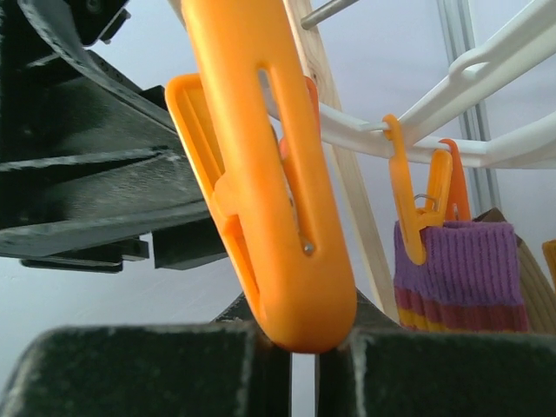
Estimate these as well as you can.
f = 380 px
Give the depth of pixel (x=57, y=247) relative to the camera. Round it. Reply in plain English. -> The range from the camera to pixel (x=57, y=247) is 5 inches.
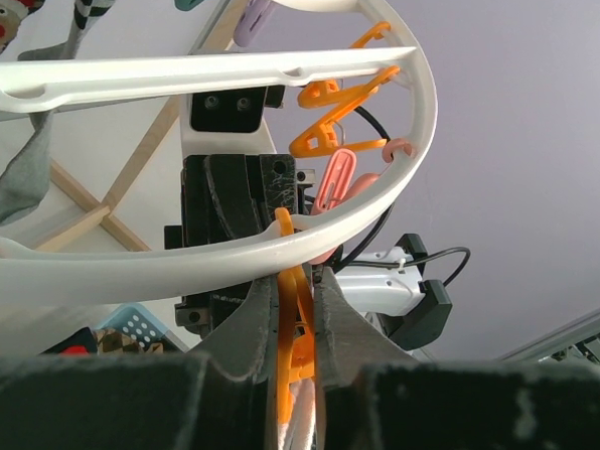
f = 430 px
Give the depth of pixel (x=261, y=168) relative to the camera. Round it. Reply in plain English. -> The range from the camera to pixel (x=261, y=168) is 10 inches.
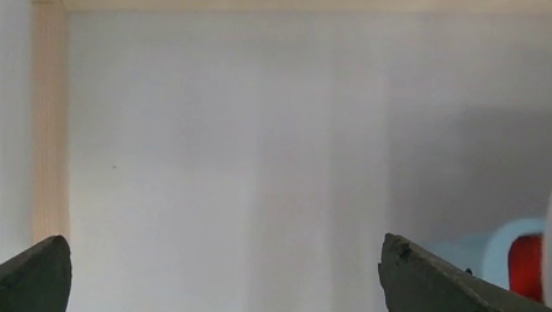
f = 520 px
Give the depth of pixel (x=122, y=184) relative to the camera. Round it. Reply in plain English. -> The range from the camera to pixel (x=122, y=184) is 10 inches.
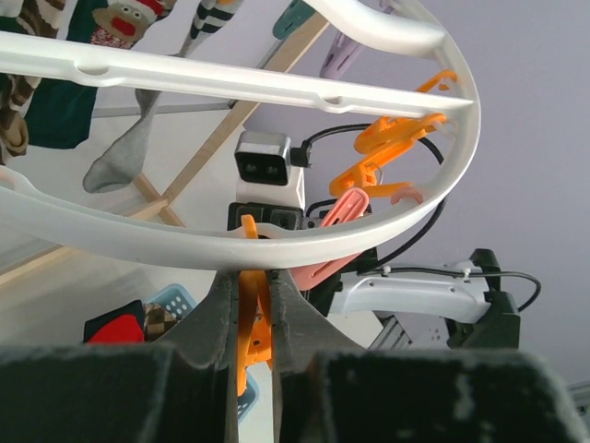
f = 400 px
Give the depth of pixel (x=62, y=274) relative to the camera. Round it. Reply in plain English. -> The range from the camera to pixel (x=62, y=274) is 22 inches.
